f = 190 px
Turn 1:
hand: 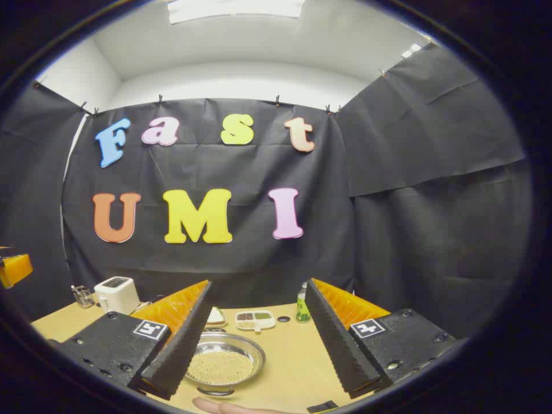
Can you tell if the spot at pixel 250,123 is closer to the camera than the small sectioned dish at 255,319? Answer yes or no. no
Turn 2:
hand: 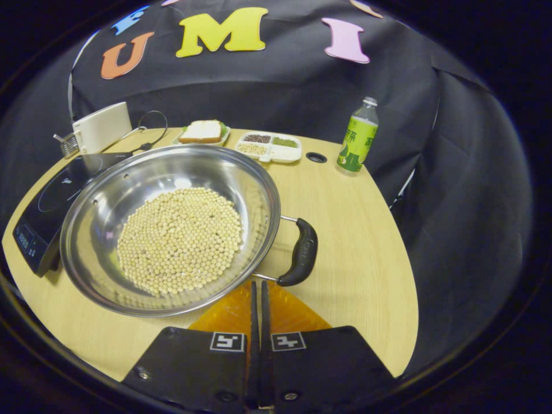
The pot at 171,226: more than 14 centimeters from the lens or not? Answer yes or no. yes
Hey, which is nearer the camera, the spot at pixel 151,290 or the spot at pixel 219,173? the spot at pixel 151,290
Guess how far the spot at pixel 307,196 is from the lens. around 31.9 centimeters
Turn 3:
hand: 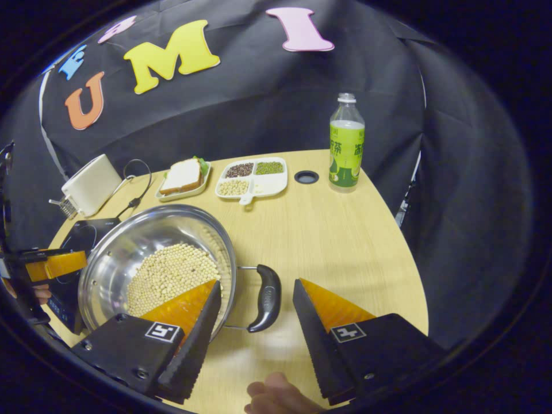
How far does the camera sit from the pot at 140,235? around 24.8 centimeters
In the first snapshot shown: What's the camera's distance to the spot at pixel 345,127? around 112.8 centimeters
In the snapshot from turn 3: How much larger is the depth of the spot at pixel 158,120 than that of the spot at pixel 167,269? around 28.8 centimeters
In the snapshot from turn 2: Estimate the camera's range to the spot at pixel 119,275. around 14.1 centimeters
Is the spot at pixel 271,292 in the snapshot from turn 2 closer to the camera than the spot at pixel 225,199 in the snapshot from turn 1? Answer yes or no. yes
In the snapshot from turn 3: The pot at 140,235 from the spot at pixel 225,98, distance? around 53.2 centimeters
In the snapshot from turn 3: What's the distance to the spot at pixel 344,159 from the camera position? around 29.4 centimeters
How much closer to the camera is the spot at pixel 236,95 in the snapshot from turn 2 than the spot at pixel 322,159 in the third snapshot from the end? 56.2 centimeters
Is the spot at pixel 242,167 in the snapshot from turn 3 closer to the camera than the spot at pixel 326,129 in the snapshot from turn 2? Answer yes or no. yes
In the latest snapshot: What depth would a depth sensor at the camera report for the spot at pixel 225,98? around 49.5 centimeters
